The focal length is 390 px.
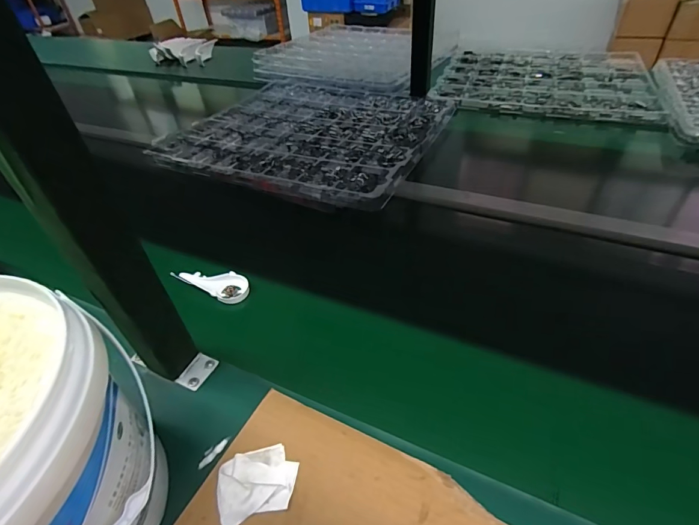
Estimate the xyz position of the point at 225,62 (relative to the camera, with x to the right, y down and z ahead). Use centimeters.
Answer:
(-48.6, -78.0, 151.8)

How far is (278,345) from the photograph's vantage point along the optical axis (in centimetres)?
59.4

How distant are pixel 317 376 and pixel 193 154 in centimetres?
53.0

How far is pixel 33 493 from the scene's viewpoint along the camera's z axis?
0.19 metres

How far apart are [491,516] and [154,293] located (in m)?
0.35

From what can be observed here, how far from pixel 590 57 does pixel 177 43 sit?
1.44 meters

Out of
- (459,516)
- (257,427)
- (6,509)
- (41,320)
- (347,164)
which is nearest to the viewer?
(6,509)

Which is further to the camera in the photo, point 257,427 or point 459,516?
point 257,427

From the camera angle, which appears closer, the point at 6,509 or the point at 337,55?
the point at 6,509

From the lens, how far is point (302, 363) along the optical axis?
0.62m

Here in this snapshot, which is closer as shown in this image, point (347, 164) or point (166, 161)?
point (347, 164)

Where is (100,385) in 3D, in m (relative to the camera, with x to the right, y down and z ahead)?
(-0.156, 0.077, 0.244)

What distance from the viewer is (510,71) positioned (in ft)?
3.72

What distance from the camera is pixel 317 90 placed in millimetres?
1102

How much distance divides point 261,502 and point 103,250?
0.795ft

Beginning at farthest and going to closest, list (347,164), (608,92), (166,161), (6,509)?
(608,92)
(166,161)
(347,164)
(6,509)

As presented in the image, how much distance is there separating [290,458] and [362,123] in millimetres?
732

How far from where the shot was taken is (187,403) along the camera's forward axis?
0.40 meters

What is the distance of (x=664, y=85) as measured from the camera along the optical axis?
36.72 inches

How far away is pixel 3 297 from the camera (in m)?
0.29

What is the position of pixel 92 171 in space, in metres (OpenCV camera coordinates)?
(-0.194, -0.069, 0.293)

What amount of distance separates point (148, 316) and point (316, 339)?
312 mm

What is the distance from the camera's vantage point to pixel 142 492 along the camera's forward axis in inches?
10.37
